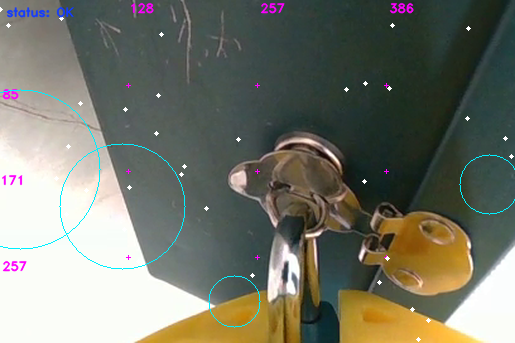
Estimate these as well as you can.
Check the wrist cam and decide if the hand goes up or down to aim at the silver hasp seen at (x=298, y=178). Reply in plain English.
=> In the wrist camera image, pointing straight at the silver hasp seen at (x=298, y=178) requires the gripper to move up.
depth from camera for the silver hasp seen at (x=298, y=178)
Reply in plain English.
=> The range from the camera to the silver hasp seen at (x=298, y=178) is 8.1 cm.
